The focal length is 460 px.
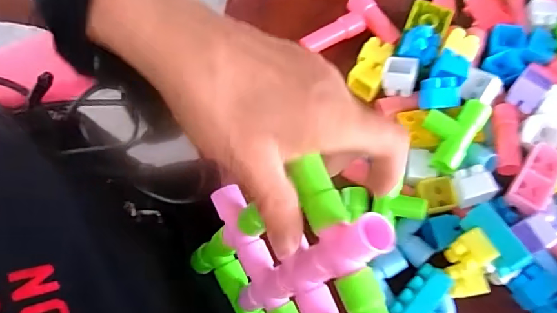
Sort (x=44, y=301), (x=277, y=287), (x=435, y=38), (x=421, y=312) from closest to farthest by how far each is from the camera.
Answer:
1. (x=44, y=301)
2. (x=277, y=287)
3. (x=421, y=312)
4. (x=435, y=38)

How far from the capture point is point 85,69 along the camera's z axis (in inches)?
9.06

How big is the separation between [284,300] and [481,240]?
13.7 cm

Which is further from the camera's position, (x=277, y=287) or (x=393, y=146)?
(x=277, y=287)

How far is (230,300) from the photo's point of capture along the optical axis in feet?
1.005

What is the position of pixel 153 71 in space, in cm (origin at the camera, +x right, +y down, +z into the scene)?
(-5.3, -3.5, 20.2)

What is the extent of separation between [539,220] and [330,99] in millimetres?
187

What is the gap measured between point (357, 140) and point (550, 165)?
0.196 m

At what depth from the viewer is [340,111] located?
0.690ft

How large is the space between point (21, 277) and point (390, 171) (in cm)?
17.4

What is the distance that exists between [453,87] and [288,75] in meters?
0.189

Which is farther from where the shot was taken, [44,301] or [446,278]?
[446,278]

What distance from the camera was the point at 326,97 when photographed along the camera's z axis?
8.24 inches

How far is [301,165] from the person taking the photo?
0.224 meters

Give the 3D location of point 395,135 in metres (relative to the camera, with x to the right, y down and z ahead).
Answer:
(0.056, -0.010, 0.218)

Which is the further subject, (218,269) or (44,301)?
(218,269)

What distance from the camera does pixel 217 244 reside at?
12.38 inches

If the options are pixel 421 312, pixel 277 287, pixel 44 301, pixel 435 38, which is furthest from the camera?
pixel 435 38

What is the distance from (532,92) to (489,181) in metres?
0.079

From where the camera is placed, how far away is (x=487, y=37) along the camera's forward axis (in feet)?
1.257

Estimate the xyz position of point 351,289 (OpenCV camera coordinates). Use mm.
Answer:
(34, 62, 208)

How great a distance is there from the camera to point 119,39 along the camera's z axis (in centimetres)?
20.0

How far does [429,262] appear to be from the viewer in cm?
32.0
